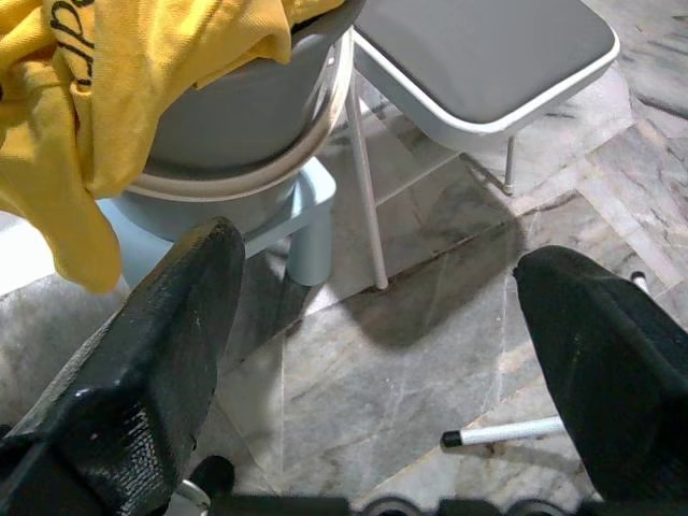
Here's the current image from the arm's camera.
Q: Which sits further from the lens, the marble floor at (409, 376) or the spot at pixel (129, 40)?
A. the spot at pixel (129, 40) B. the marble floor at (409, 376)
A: B
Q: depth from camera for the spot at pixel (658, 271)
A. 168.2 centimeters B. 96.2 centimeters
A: B
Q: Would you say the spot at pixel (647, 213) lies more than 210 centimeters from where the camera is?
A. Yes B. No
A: B
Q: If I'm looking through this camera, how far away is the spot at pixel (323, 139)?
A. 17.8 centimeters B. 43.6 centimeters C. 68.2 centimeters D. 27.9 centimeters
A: B
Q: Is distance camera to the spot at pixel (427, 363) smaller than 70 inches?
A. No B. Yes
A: B
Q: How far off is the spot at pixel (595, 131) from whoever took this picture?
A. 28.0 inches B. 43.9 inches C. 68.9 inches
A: B
